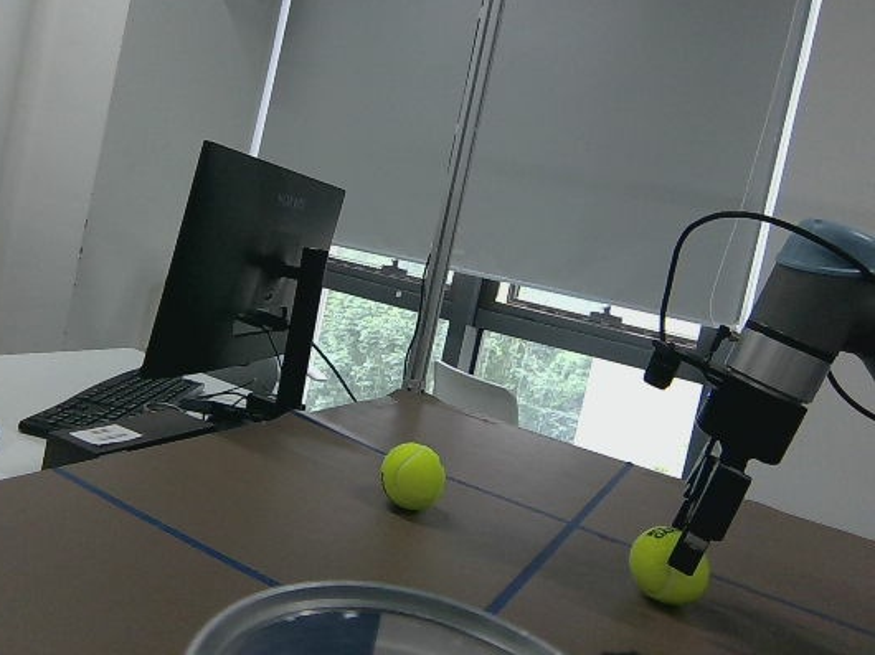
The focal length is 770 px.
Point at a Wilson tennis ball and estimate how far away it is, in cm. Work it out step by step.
Position in the image: (410, 469)
Opposite edges: (412, 442), (412, 510)
Span in pixels = 510 - 442 = 68 px
Physical span: about 6.8 cm
Depth = focal length * physical span / span in pixels = 770 * 6.8 / 68 = 77.0 cm
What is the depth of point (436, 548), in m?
0.720
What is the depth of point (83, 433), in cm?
91.9
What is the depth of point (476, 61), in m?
1.329
